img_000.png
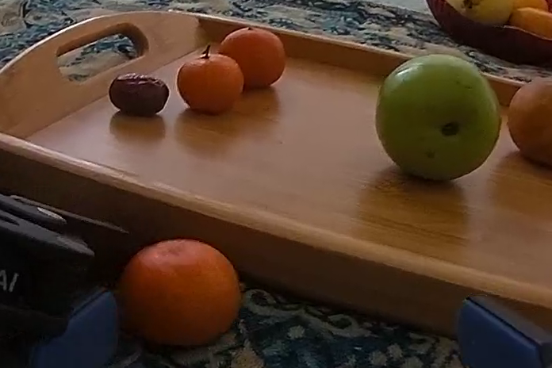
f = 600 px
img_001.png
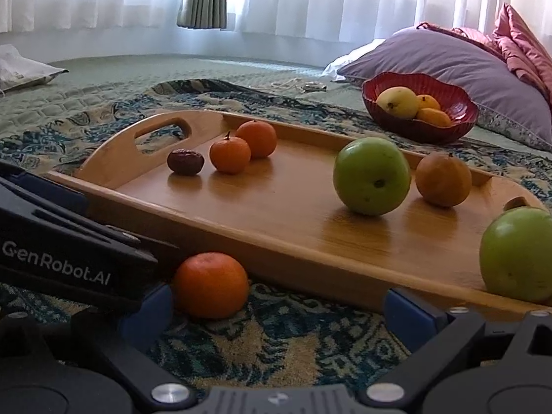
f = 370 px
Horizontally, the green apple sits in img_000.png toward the right.
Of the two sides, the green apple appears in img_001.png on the right.
